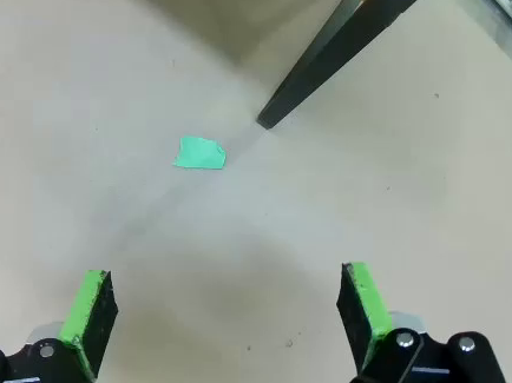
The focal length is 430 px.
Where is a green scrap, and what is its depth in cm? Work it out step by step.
Location: (199, 153)
Opposite edges: (178, 151), (225, 156)
Size in the image = √((225 - 178)² + (156 - 151)²) = 47 px
Actual size ≈ 2.9 cm
Depth = focal length × actual size / size in the image = 430 × 2.9 / 47 = 26.5 cm
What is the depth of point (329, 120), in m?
0.27
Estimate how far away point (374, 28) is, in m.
0.13
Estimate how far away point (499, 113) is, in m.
0.29
